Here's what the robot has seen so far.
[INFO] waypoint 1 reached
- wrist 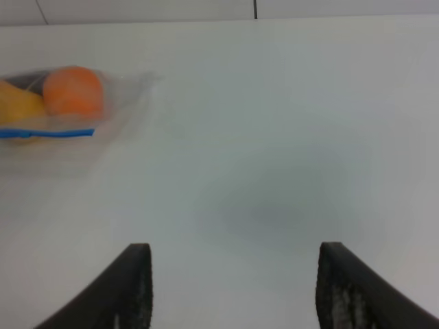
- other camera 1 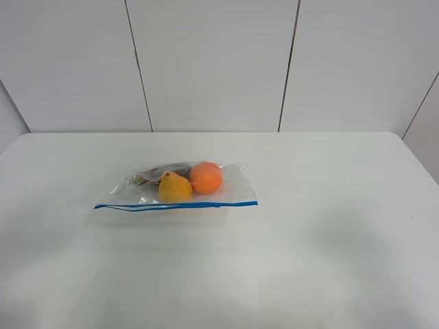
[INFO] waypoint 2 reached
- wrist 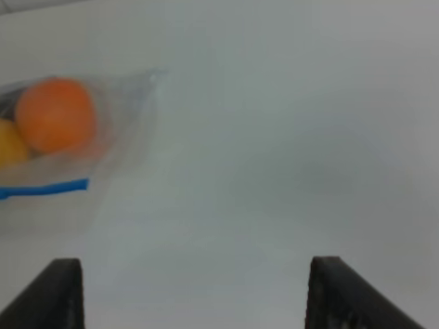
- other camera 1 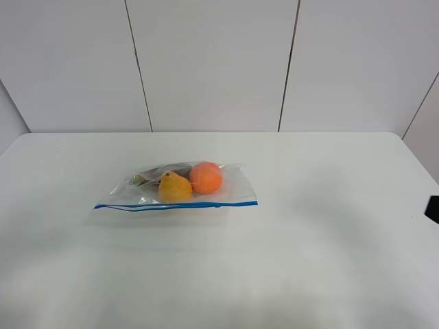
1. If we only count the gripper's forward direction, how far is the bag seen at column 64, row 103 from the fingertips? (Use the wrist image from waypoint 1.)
About 39.4cm along the axis.
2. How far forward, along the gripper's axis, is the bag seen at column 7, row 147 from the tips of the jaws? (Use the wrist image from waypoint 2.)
Roughly 37.9cm ahead of the tips.
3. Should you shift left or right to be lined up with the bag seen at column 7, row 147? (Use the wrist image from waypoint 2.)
Hmm, left.
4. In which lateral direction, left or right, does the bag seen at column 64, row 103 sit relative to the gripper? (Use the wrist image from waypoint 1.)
Left!
